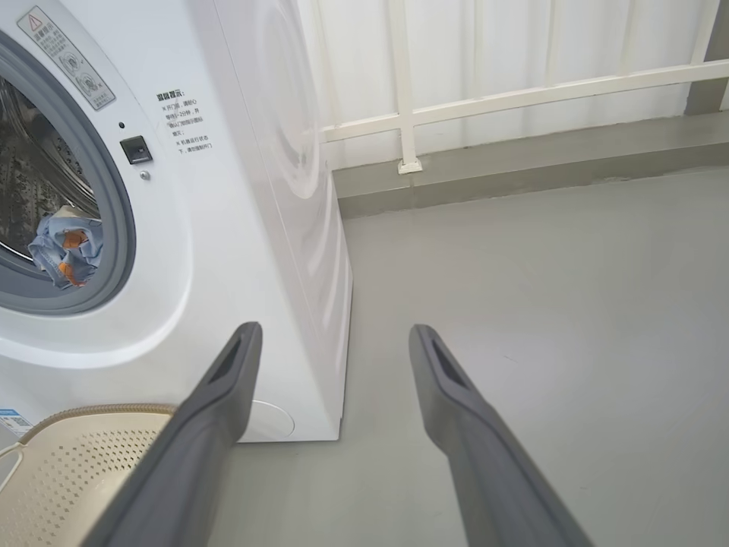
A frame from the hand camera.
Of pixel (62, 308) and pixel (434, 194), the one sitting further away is pixel (434, 194).
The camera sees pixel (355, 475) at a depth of 0.515 m.
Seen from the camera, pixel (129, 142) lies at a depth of 0.304 m.
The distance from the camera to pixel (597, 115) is 1.205 m.
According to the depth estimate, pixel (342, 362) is 0.628 m from the camera.
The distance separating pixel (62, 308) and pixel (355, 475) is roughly 0.434 m.
